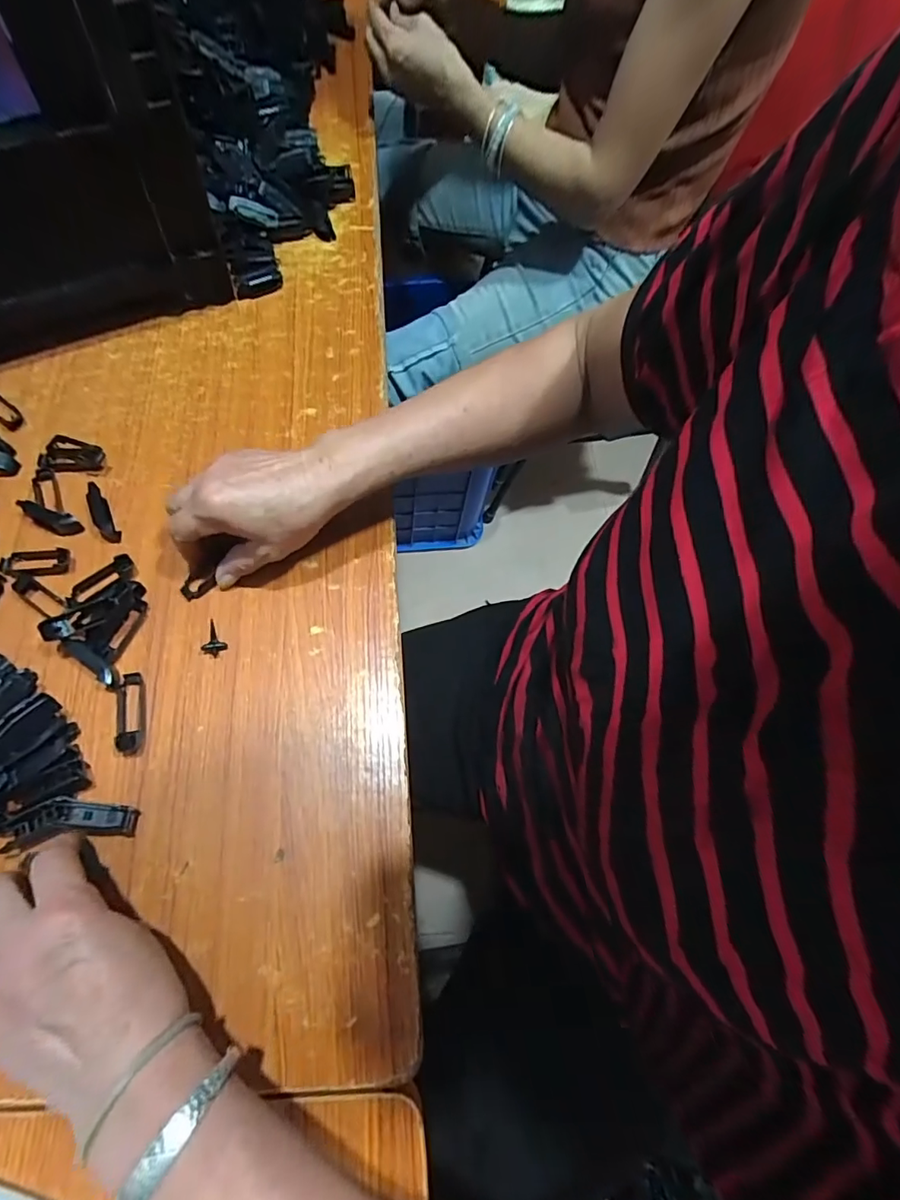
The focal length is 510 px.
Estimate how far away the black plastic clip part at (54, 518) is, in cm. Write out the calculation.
Edge pixels: (17, 502), (83, 526)
True size: about 5.8 cm
Size in pixels = sqrt((83 - 17)^2 + (526 - 502)^2) = 70 px
Distance = focal length * true size / size in pixels = 510 * 5.8 / 70 = 42.3 cm
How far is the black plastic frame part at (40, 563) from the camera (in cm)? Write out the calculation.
Edge pixels: (0, 564), (72, 560)
True size: about 5.8 cm
Size in pixels = sqrt((72 - 0)^2 + (564 - 560)^2) = 72 px
Distance = focal length * true size / size in pixels = 510 * 5.8 / 72 = 41.1 cm
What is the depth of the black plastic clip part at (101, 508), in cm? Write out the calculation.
Edge pixels: (88, 481), (115, 543)
True size: about 5.7 cm
Size in pixels = sqrt((115 - 88)^2 + (543 - 481)^2) = 68 px
Distance = focal length * true size / size in pixels = 510 * 5.7 / 68 = 42.8 cm
